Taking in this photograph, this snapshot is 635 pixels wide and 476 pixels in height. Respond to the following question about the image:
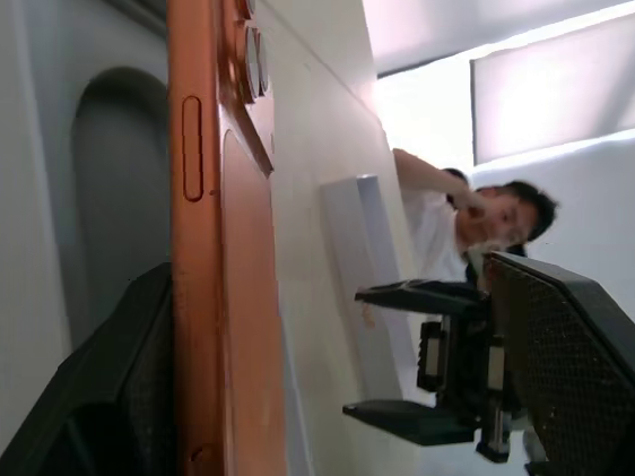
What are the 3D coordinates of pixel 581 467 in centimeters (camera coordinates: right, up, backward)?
(4.0, -3.5, -6.8)

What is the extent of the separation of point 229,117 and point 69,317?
0.198 ft

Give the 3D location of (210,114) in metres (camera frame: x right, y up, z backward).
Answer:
(-0.018, 0.020, -0.073)

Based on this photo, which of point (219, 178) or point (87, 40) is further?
point (87, 40)

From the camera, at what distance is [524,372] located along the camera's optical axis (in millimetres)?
86

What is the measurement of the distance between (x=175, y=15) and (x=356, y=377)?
0.30 meters

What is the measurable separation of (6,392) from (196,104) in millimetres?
69

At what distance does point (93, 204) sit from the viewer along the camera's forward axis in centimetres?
11.4

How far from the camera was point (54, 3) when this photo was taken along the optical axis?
0.12 metres

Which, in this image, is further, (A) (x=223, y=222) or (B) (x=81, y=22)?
(B) (x=81, y=22)

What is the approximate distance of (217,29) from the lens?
78 mm

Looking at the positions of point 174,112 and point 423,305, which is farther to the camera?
point 423,305

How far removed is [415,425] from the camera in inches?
8.43

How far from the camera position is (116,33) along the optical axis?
138 mm

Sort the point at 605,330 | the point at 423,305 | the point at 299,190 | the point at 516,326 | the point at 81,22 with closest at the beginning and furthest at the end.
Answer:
the point at 605,330, the point at 516,326, the point at 81,22, the point at 423,305, the point at 299,190

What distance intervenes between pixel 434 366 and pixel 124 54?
0.22 m

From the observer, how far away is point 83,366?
60 millimetres

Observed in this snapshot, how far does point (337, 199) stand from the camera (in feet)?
1.14

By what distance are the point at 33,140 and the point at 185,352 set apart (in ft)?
0.23

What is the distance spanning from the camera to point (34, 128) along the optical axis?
101 mm

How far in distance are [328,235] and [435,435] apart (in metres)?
0.16

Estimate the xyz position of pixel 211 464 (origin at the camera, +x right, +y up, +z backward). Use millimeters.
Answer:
(-16, -34, -67)

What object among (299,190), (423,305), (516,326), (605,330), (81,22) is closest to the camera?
(605,330)
